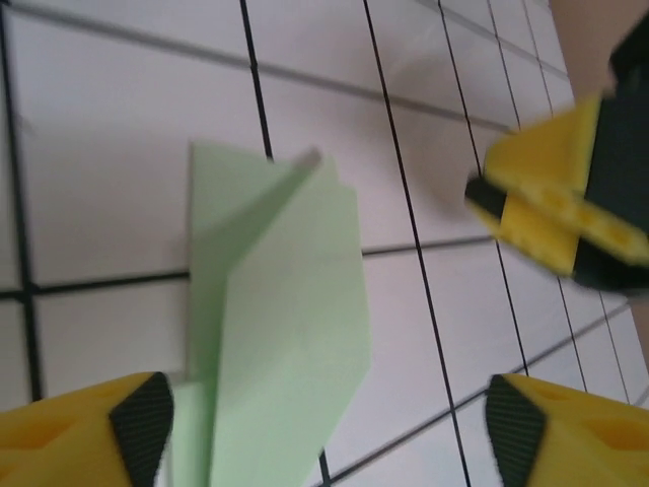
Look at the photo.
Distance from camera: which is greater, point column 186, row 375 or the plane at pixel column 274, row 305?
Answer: the plane at pixel column 274, row 305
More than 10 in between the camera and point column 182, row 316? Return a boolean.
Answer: false
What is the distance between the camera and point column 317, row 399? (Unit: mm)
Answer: 183 mm
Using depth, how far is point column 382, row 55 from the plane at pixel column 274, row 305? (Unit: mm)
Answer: 191 mm
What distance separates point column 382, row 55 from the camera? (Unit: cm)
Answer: 27 cm
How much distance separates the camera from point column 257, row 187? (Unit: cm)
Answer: 19 cm
